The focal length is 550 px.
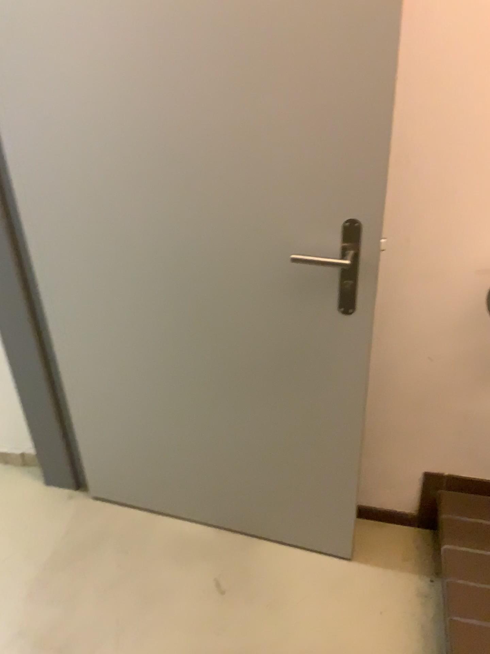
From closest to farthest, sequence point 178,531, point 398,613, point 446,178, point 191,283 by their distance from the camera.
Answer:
point 446,178 < point 191,283 < point 398,613 < point 178,531

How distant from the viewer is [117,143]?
1.25 m

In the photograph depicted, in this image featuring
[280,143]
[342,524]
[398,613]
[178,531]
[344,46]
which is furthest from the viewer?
[178,531]

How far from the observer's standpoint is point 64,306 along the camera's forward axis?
1.58m

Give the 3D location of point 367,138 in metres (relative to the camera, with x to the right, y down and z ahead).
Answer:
(0.24, -0.36, 1.08)

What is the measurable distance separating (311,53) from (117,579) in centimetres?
152

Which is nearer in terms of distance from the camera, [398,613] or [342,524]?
[398,613]

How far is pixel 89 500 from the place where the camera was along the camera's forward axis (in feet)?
6.37

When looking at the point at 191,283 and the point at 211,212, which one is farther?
the point at 191,283

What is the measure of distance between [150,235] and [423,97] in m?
0.69

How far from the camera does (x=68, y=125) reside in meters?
1.27

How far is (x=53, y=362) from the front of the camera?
170 cm

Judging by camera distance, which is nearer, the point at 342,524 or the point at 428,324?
the point at 428,324

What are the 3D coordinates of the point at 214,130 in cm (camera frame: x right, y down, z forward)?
(-6, -40, 116)

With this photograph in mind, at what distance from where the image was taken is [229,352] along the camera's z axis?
4.74 feet

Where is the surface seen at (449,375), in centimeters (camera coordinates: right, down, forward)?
(56, 15, 150)

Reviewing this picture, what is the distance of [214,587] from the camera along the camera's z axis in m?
1.62

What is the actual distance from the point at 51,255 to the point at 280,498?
97 centimetres

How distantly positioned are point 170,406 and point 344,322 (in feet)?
1.97

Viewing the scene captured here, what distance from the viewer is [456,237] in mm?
1312

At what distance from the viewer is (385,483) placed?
1744 millimetres

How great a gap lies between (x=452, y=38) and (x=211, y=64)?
1.61 feet

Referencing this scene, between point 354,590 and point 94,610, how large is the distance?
0.76 metres
